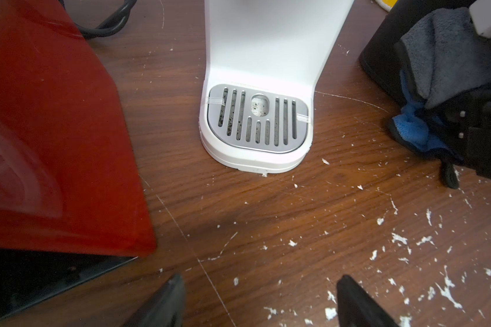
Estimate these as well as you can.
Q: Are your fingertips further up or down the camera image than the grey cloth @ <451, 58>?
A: down
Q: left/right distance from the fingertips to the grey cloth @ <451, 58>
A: 18.7cm right
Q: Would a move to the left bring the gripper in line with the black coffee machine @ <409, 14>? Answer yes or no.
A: no
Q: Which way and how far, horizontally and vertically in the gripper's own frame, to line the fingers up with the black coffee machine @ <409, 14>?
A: 18.3cm right, then 12.9cm up
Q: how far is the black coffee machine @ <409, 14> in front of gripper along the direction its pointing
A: 22.4cm
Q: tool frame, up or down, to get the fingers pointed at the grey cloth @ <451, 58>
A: up
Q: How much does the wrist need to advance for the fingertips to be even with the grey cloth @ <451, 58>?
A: 14.8cm
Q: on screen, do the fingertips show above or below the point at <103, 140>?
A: below
